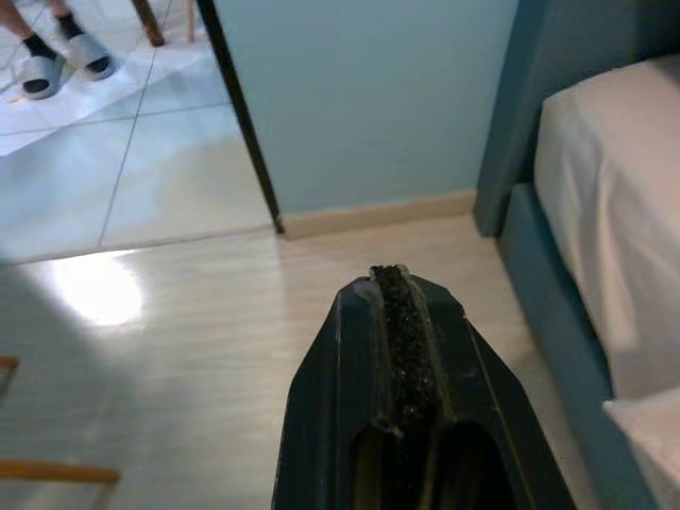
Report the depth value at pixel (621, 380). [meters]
0.529 m
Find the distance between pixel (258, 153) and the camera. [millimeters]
809 mm
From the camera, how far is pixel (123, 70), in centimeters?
138.0 cm
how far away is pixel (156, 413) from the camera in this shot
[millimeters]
818 mm
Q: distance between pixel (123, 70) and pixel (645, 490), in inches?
63.6 in
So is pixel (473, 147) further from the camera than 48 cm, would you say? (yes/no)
yes
